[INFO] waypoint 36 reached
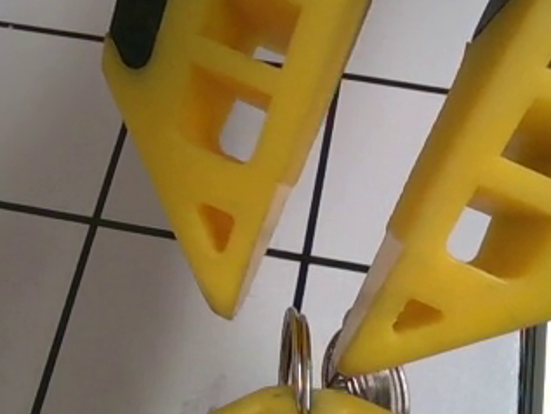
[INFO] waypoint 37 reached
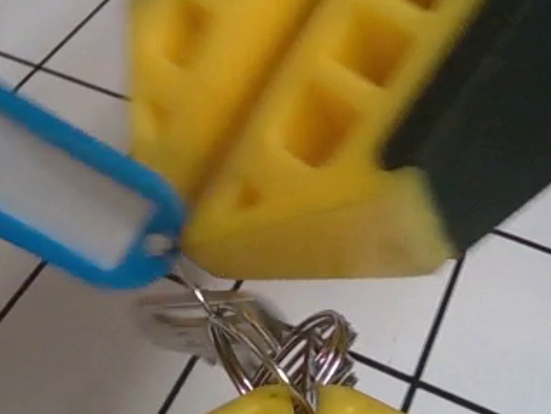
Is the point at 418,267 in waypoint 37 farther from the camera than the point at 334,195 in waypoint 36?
No.

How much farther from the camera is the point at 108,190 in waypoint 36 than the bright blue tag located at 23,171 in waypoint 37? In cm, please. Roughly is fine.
23 centimetres.

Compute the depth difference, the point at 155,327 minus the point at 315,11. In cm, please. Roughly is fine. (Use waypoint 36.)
23 centimetres.

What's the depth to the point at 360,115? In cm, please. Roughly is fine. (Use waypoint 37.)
9 centimetres.

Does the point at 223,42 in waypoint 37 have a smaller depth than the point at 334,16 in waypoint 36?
No.

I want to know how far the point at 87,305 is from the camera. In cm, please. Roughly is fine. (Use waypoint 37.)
35 centimetres.

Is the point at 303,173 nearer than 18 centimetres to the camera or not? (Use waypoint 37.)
Yes.

